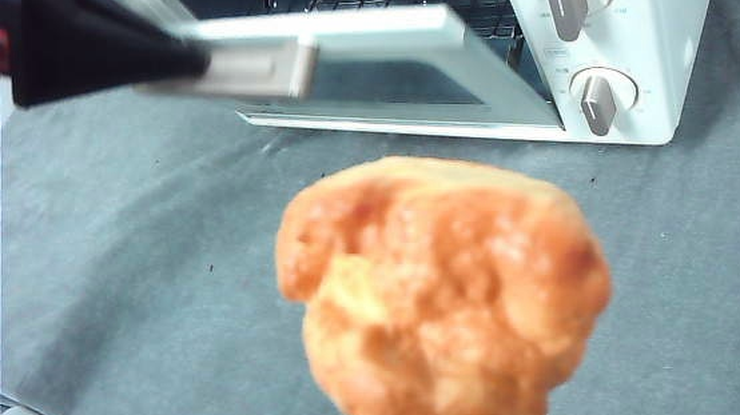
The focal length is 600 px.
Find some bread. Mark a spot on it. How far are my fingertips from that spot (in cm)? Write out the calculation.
Where the fingertips would meet: pixel (443, 396), depth ≈ 12.3 cm
Bread: pixel (441, 308), depth ≈ 8.0 cm
Ahead = object depth − fingertip depth = 8.0 − 12.3 = -4.3 cm
Right of the fingertips ≈ -0.1 cm
Down from the fingertips ≈ -2.2 cm
Straight-line distance = √(ahead² + right² + down²) = √((-4.3)² + (-0.1)² + (-2.2)²) = 4.8 cm
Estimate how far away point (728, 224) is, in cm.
34.9
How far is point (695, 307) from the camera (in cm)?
33.7
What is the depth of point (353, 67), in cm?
41.8
